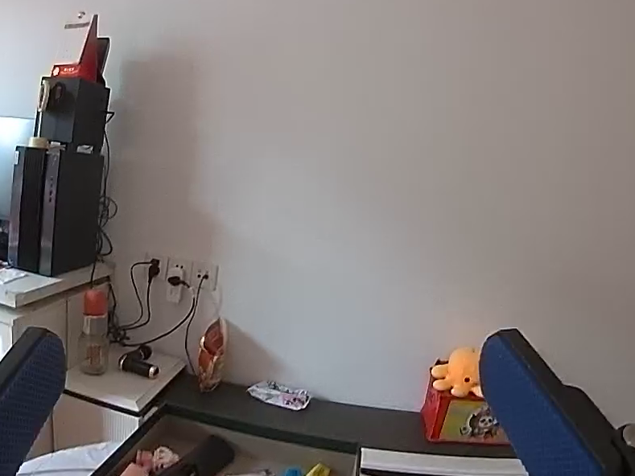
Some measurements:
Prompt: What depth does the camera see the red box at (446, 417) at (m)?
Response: roughly 1.264 m

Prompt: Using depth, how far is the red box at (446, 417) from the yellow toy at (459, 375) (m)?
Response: roughly 0.130 m

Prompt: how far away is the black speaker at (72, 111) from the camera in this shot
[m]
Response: roughly 1.390 m

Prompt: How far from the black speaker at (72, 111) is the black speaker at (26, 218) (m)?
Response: roughly 0.347 m

